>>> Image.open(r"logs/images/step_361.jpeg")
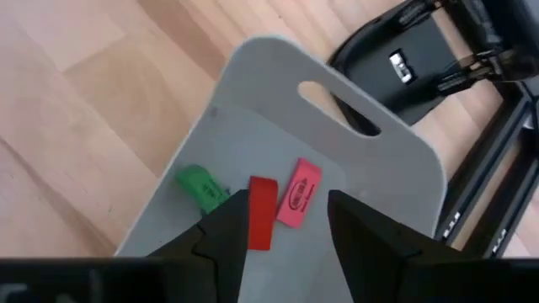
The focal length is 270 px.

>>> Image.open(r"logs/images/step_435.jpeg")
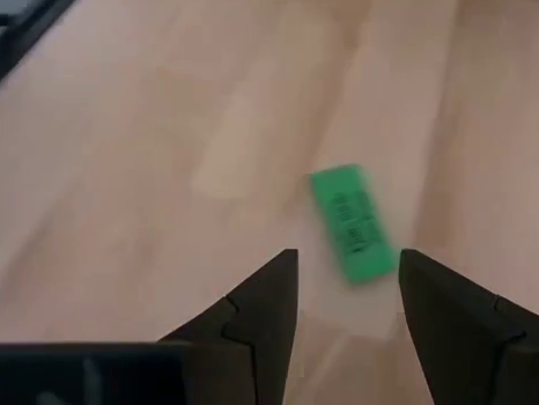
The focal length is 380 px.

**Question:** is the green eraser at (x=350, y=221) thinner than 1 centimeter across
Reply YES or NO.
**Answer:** NO

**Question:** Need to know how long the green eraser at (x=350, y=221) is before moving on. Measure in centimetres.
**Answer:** roughly 4.8 centimeters

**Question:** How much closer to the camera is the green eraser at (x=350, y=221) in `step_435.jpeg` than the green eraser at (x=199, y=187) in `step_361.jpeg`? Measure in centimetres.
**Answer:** 2.3 centimeters

